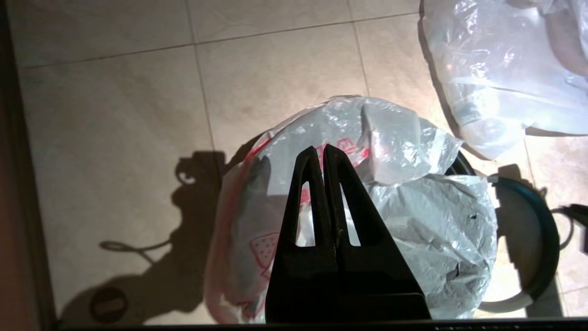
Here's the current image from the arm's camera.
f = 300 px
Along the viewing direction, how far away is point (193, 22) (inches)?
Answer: I'd say 22.6 in.
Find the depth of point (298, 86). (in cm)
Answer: That's 59.3 cm.
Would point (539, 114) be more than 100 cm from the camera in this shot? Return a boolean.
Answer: False
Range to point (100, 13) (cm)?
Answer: About 55.4 cm.
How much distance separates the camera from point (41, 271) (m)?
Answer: I'd say 0.492 m.
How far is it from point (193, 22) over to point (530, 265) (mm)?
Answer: About 852 mm apart.
